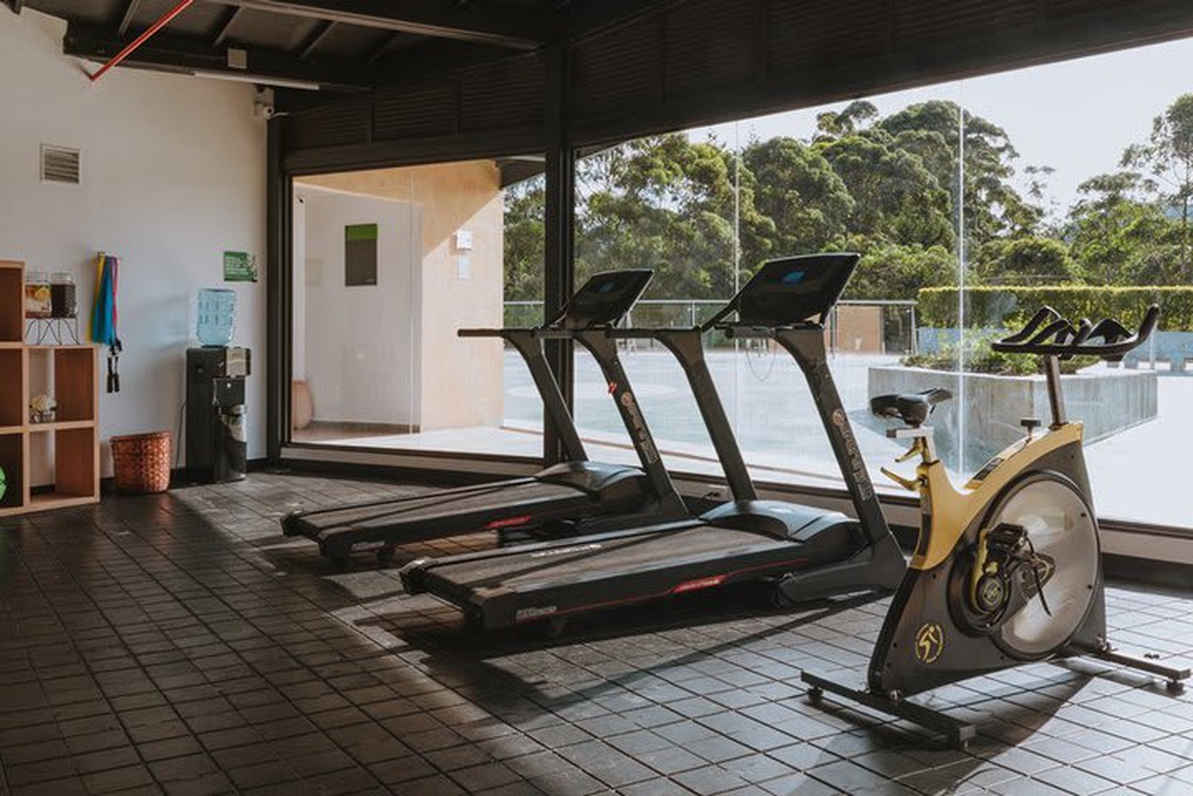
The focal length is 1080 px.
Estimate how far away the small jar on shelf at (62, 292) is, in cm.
729.7
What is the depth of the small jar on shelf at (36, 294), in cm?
718.8
